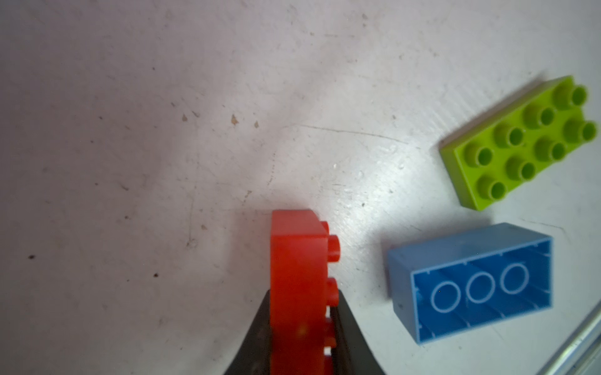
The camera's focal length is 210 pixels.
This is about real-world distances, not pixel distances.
The vector from point (393,146) to point (337,89) has a length of 3.6 centimetres.
The z-distance from the camera to point (337,89) is 9.4 centimetres.
Point (498,284) is at a depth of 9.1 centimetres.
Point (233,202) lies at a distance from point (330,220) of about 4.6 centimetres.
The real-world distance between point (312,187) and point (498,284) is approximately 8.9 centimetres.
The scene depth at point (87,123) is 8.6 centimetres.
The scene depth at point (330,220) is 10.1 centimetres.
